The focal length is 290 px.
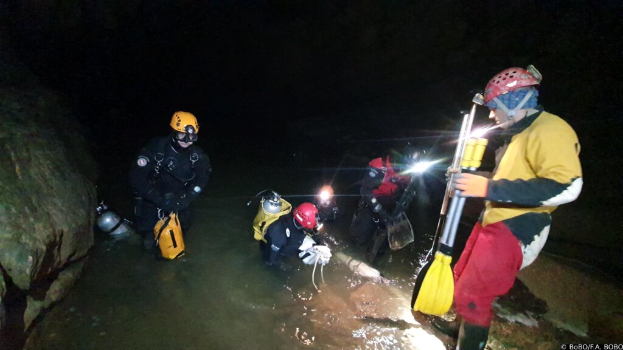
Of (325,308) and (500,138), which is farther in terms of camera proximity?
(325,308)

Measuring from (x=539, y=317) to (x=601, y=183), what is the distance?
4021mm

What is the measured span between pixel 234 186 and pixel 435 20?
38.1 ft

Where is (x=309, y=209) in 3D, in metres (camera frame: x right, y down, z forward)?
(-0.03, 0.53, 4.42)

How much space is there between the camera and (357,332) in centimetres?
338

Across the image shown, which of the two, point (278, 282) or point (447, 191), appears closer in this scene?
point (447, 191)

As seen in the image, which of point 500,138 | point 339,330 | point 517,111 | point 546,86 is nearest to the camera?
point 517,111

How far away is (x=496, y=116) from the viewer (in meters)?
2.44

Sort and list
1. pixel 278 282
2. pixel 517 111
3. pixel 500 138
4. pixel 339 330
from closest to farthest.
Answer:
pixel 517 111
pixel 500 138
pixel 339 330
pixel 278 282

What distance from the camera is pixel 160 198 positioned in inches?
188

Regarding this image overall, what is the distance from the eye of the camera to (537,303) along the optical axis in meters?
3.73

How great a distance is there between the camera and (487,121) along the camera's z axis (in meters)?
7.24

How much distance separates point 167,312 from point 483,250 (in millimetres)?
3473

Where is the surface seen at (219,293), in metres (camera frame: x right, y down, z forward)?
(-1.26, 1.61, 3.93)

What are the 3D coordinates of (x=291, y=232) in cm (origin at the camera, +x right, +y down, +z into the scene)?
(-32, 91, 457)

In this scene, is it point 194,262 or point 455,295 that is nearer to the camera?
point 455,295

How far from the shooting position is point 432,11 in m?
12.9

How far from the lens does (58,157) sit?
4191 mm

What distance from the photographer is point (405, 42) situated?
14328 millimetres

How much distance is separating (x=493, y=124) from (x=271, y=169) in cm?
851

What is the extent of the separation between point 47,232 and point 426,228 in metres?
6.77

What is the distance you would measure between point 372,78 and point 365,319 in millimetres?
14781

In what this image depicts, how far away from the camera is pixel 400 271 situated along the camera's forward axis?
5055 millimetres
